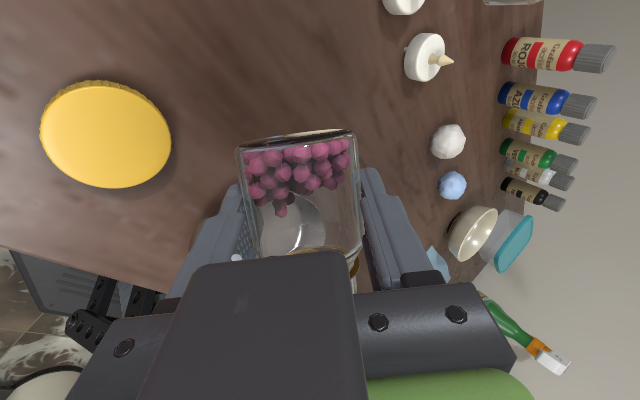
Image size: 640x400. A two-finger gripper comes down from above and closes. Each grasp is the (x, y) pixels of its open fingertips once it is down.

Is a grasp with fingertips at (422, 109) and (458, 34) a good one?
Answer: No

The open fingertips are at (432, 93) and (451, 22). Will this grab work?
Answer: No

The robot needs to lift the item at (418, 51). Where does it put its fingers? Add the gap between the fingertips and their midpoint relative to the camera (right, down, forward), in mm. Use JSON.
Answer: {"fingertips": [[412, 93], [432, 17]], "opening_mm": 58, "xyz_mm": [86, -120, 239]}

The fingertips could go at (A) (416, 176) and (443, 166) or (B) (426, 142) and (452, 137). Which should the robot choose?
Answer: B

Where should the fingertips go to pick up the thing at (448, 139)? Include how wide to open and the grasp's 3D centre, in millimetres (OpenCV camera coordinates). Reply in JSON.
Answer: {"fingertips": [[422, 170], [458, 105]], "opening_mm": 78, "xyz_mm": [135, -69, 316]}

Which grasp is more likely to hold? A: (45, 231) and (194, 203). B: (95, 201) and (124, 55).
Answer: B

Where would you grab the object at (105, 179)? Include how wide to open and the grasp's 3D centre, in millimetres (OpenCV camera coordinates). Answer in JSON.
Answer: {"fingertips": [[8, 138], [187, 130]], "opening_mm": 73, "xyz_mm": [-106, -34, 143]}

